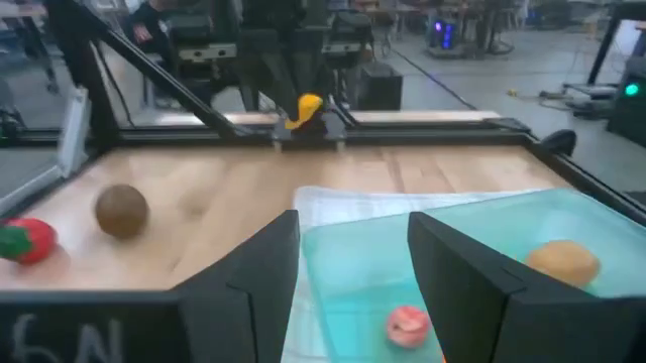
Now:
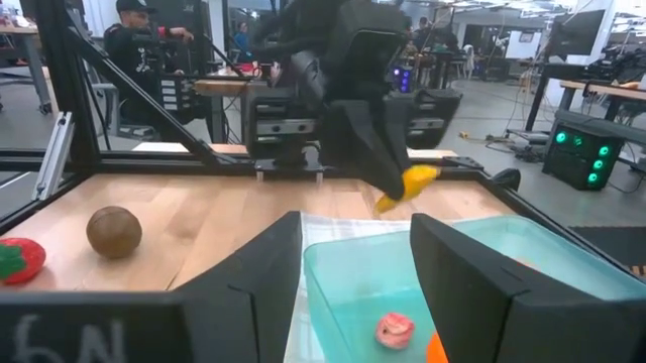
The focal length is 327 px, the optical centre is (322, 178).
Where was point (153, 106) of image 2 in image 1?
[164, 77]
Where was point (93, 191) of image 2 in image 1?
[113, 166]
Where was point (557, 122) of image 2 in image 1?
[628, 72]
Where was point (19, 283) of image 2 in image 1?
[31, 263]
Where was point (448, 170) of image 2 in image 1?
[488, 135]
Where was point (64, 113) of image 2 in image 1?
[80, 91]
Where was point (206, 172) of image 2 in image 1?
[223, 144]
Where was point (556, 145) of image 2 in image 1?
[625, 99]
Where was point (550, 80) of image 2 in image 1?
[623, 22]
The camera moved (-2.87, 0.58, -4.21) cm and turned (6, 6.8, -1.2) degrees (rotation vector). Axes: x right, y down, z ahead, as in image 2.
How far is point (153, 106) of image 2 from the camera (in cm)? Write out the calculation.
In image 1: (164, 77)
Lens distortion: small
Without the rotation = (164, 77) rotated by (-6, -6.8, 1.2) degrees = (120, 104)
Shift in x = 120 − 153 = -33 px
Pixels from centre = 120 − 322 = -202 px
Depth = (focal length × move right − pixels from centre × move ahead) / shift = (327 × (-2.87) − (-202) × (-4.21)) / (-33) = (-938.49 − 850.42) / (-33) = -1788.91 / (-33) = 54.2 cm
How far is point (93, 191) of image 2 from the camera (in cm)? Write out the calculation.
In image 1: (113, 166)
Lens distortion: small
Without the rotation = (113, 166) rotated by (-6, -6.8, 1.2) degrees = (53, 196)
Shift in x = 53 − 93 = -40 px
Pixels from centre = 53 − 322 = -269 px
Depth = (focal length × move right − pixels from centre × move ahead) / shift = (327 × (-2.87) − (-269) × (-4.21)) / (-40) = (-938.49 − 1132.49) / (-40) = -2070.98 / (-40) = 51.8 cm
